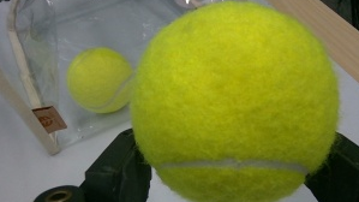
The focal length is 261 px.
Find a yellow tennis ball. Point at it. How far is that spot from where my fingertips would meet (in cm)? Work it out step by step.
Where the fingertips would meet: pixel (226, 148), depth ≈ 11.2 cm
Yellow tennis ball: pixel (234, 105), depth ≈ 5.9 cm
Forward = object depth − fingertip depth = 5.9 − 11.2 = -5.3 cm
Right of the fingertips ≈ -0.2 cm
Down from the fingertips ≈ -1.4 cm
Distance = √(forward² + right² + down²) = √((-5.3)² + (-0.2)² + (-1.4)²) = 5.5 cm
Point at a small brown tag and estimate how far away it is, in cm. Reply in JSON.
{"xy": [47, 120], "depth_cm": 23.9}
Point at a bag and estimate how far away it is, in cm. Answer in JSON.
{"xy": [108, 20], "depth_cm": 36.5}
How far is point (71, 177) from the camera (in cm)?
25.6
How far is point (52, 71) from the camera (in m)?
0.32
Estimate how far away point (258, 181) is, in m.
0.06
